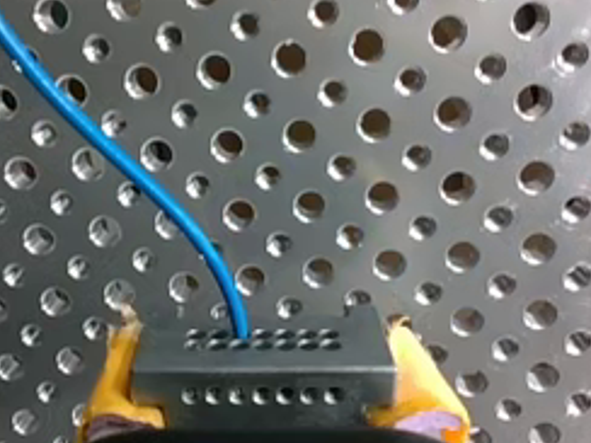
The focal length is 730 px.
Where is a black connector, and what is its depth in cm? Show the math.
Position in the image: (267, 383)
Edge pixels: (134, 382), (390, 363)
Size in pixels = √((390 - 134)² + (382 - 363)²) = 257 px
True size ≈ 4.0 cm
Depth = focal length × true size / size in pixels = 730 × 4.0 / 257 = 11.4 cm
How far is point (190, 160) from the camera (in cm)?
20.3
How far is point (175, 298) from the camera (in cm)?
21.8
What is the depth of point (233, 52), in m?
0.192
